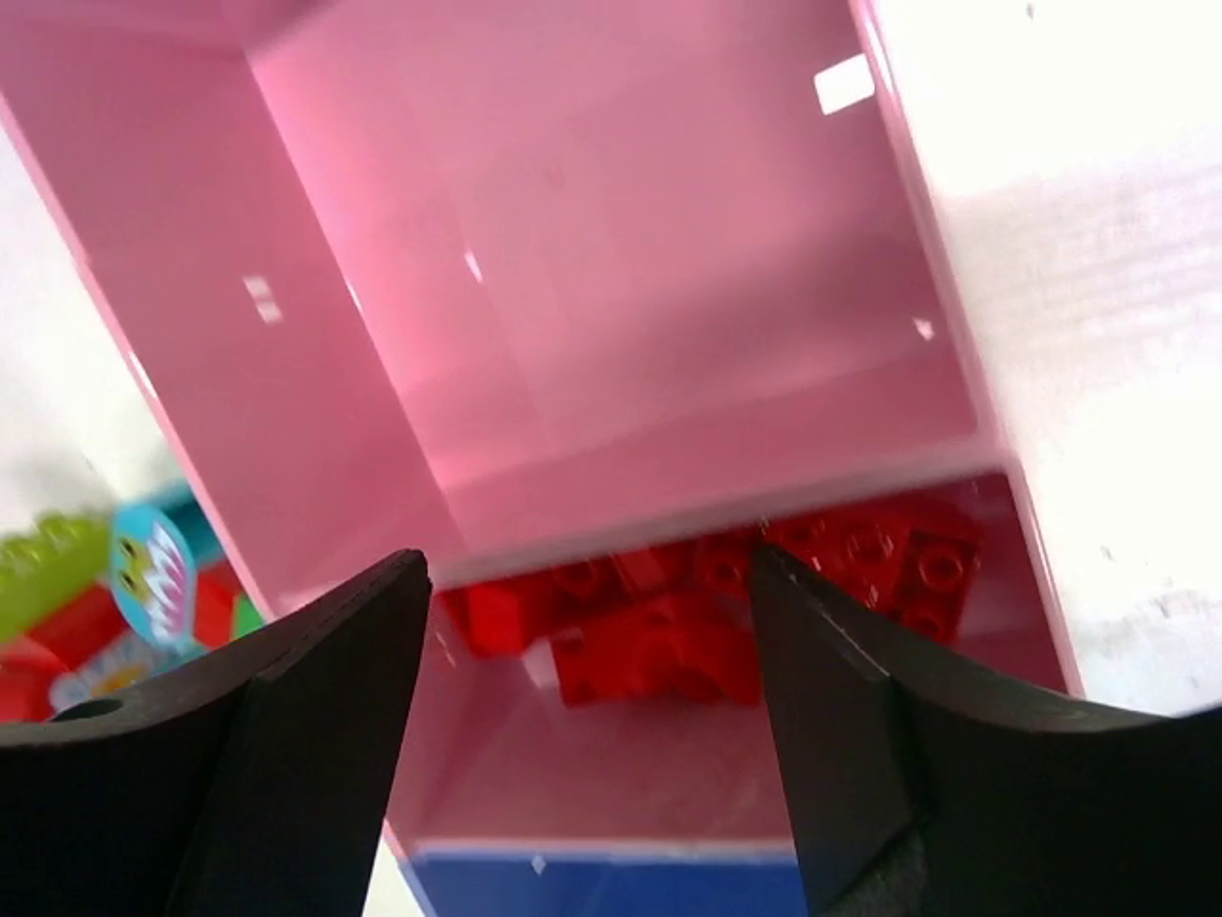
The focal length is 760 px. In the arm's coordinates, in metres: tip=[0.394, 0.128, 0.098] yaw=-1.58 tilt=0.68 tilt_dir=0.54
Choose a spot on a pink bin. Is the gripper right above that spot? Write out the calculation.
Pink bin: at (493, 285)
Spot straight below the gripper: (687, 469)
Error right in the picture ≈ -0.055 m
Error up in the picture ≈ 0.048 m
Picture right, in the arm's axes = (cos(yaw), sin(yaw)) = (cos(-1.58), sin(-1.58)) = (-0.009, -1.000)
Picture up, in the arm's axes = (-sin(yaw), cos(yaw)) = (1.000, -0.009)
Move = error right × picture right + error up × picture up = -0.055 × (-0.009, -1.000) + 0.048 × (1.000, -0.009) = (0.048, 0.055) m
Target = tip + move = (0.394, 0.128) + (0.048, 0.055) = (0.442, 0.183) m
Length of the move = √(0.048² + 0.055²) = 0.073 m
Lined up (within 0.02 m)? 0.073 ≥ 0.02, so no
